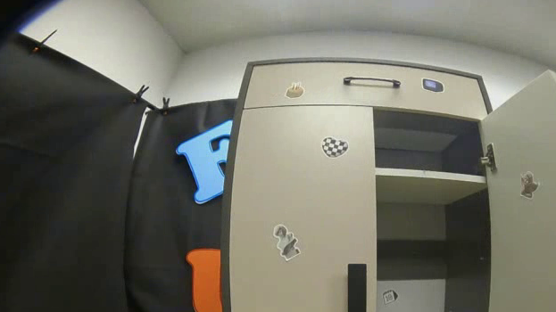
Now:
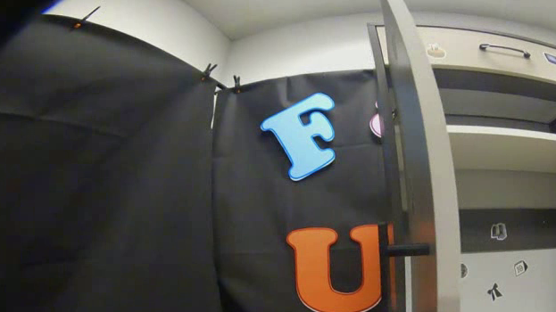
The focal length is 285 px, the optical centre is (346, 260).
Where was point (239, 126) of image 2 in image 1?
[159, 148]
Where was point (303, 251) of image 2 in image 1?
[200, 269]
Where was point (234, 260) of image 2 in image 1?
[142, 273]
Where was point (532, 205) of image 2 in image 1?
[407, 236]
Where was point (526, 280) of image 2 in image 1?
[397, 309]
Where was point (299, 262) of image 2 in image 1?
[195, 279]
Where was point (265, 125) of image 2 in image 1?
[180, 149]
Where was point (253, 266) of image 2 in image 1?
[157, 279]
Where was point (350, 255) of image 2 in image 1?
hidden
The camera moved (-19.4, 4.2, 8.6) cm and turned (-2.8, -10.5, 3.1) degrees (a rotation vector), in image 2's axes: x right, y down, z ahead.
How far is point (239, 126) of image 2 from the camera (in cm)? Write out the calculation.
Same point in image 1: (159, 148)
Lens distortion: too large to triangulate
Depth by eye: about 83.2 cm
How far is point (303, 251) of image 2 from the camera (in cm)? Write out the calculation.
Same point in image 1: (200, 269)
Lens distortion: too large to triangulate
Depth by eye: about 84.6 cm
